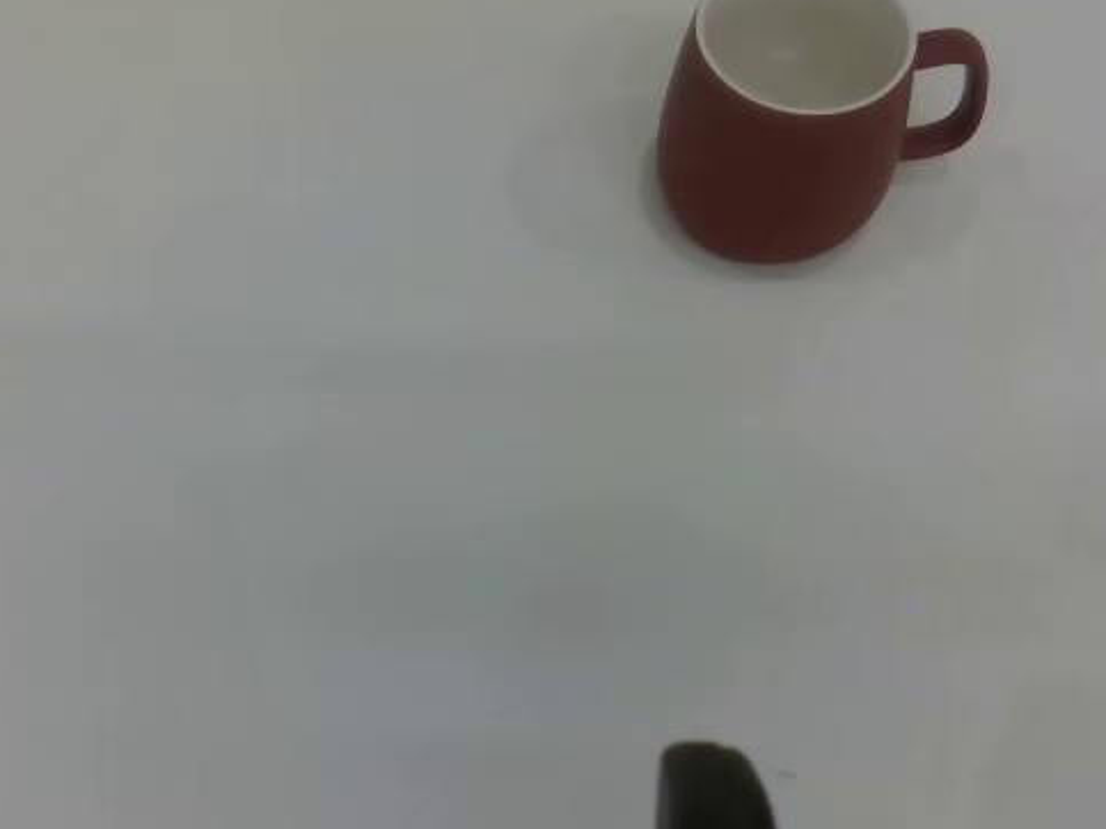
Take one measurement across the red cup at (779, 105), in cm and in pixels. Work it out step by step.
Real size ≈ 9.1 cm
Opposite edges: (684, 48), (892, 173)
Size in the image = √((892 − 684)² + (173 − 48)²) = 243 px
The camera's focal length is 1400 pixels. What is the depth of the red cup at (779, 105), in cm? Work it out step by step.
Depth = focal length × real size / size in the image = 1400 × 9.1 / 243 = 52.4 cm
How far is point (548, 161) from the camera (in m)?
0.589
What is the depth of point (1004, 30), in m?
0.608
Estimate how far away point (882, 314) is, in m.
0.549
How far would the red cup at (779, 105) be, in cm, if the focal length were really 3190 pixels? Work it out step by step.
Depth = focal length × real size / size in the image = 3190 × 9.1 / 243 = 119.5 cm
